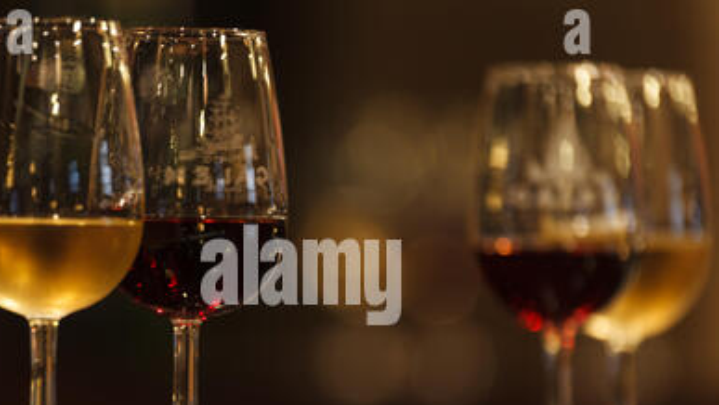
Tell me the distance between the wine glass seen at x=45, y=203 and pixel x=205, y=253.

6.2 centimeters

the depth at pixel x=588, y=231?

107.5 centimeters

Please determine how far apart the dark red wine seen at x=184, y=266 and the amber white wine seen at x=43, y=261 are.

5.4 centimeters

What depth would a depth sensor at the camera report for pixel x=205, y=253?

96.3 centimeters

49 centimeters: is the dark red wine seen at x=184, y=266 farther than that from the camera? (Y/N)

Y

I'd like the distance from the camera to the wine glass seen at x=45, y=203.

92.9 centimeters

